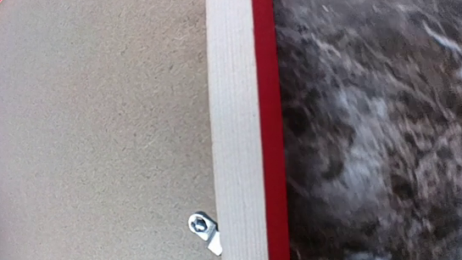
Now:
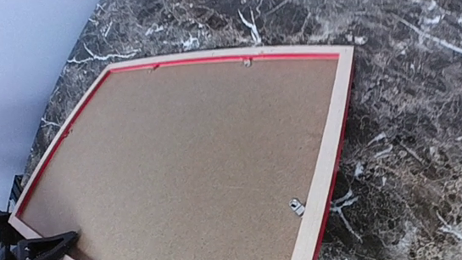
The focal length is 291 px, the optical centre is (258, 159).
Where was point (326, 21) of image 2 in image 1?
out of view
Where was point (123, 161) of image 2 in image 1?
out of view
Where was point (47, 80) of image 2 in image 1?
out of view
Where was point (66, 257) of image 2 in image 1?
out of view
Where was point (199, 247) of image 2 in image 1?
out of view
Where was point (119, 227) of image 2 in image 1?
out of view
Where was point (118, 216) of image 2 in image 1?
out of view
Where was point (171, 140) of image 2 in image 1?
out of view
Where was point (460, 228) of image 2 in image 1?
out of view
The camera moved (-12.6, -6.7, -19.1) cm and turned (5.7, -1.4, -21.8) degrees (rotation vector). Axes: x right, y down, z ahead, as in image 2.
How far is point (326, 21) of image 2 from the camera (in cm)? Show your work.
Match in image 1: out of view, so can't triangulate
Depth: about 35.3 cm
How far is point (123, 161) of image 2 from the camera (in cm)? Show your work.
Match in image 1: out of view, so can't triangulate
Depth: about 32.2 cm
